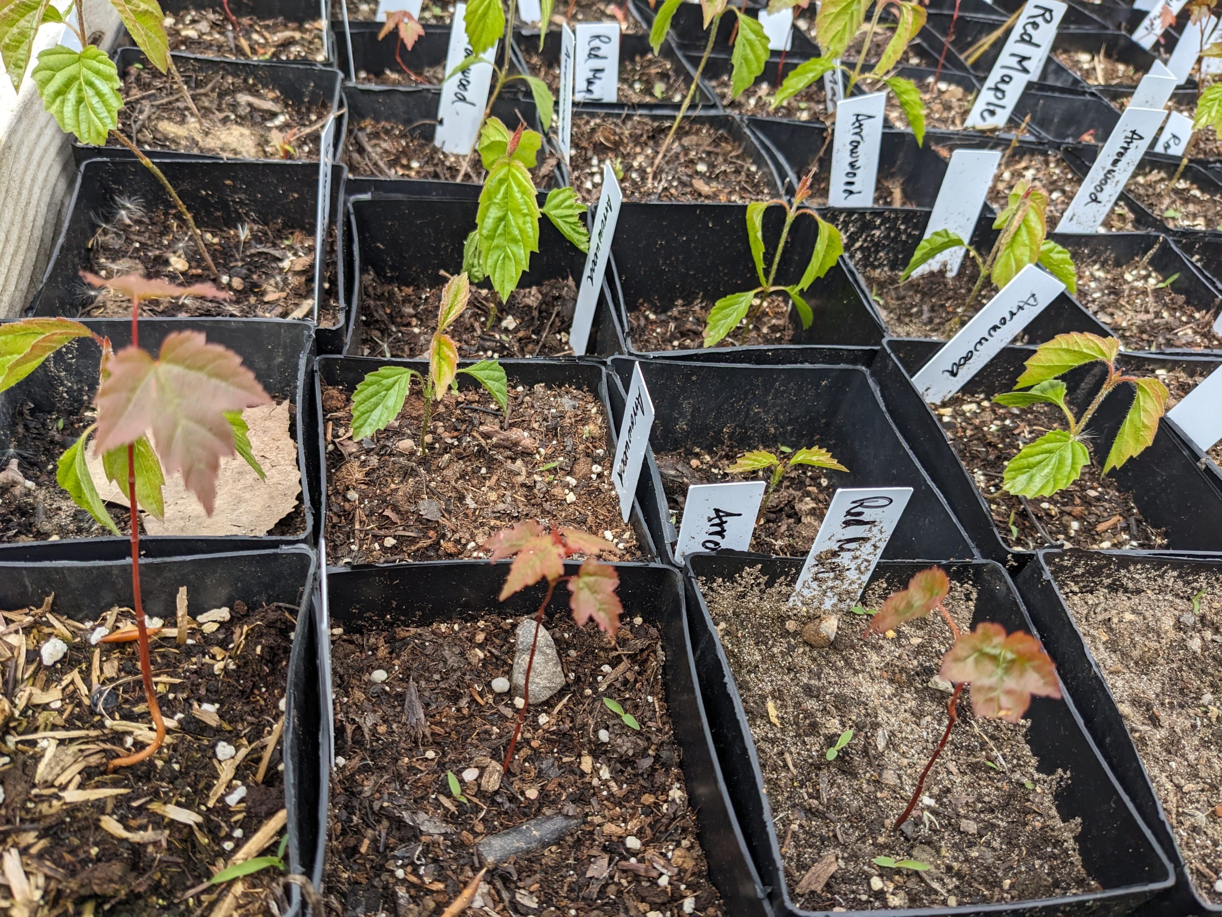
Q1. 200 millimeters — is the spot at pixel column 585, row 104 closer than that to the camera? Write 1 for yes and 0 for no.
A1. 0

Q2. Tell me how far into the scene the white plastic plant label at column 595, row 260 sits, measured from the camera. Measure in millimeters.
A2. 329

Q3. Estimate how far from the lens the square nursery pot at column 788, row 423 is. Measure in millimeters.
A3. 343

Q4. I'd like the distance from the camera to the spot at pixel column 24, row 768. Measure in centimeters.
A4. 21.9

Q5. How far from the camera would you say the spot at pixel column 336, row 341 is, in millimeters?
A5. 318

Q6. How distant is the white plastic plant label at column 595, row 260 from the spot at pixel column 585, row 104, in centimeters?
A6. 14.4

